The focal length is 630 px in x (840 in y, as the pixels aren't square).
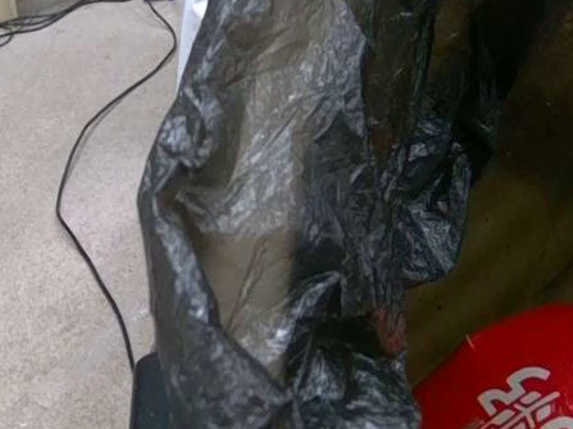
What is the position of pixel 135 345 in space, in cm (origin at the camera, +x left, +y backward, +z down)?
(19.2, -76.9, 12.4)

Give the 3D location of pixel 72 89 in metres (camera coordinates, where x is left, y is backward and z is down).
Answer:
(0.469, -1.332, -0.209)

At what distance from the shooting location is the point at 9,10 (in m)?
1.71

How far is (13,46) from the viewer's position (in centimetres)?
155.5

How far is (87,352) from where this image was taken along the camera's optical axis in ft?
2.51

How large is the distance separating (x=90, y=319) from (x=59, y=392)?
0.348 ft

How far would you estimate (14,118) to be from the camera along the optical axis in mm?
1264

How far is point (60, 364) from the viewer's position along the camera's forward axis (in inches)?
29.69

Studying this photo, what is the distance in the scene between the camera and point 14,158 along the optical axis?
3.763 ft

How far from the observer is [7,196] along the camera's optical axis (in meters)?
1.05

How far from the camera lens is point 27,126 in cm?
122.8

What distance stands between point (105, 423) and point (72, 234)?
337mm

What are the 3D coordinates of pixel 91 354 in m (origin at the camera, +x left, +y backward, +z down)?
(0.248, -0.761, 0.133)

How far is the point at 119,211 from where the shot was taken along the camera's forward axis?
979 millimetres
